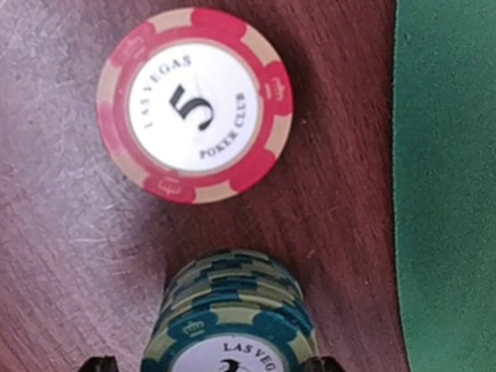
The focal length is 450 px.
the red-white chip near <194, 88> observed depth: 8.9 cm
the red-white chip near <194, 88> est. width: 3.9 cm
